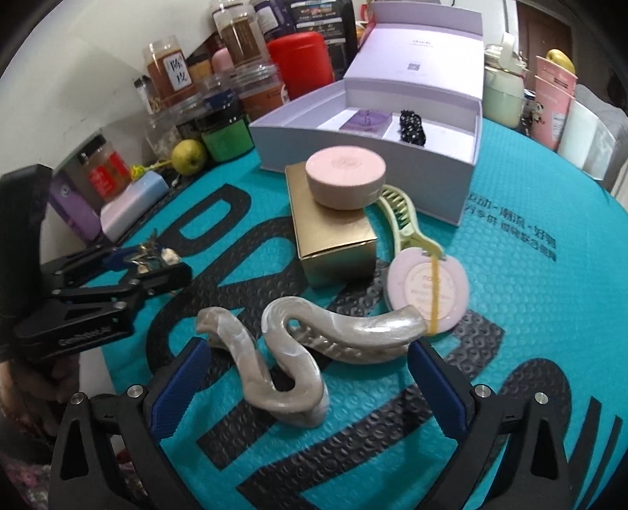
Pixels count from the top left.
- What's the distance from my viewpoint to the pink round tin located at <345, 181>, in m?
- 0.128 meters.
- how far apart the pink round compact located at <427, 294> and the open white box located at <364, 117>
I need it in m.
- 0.264 meters.
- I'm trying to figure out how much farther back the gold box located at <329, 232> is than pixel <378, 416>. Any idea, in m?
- 0.030 meters.
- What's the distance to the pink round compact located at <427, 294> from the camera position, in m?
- 0.126 meters.
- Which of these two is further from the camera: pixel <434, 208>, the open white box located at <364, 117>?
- The open white box located at <364, 117>.
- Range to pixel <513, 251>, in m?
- 0.143 meters.
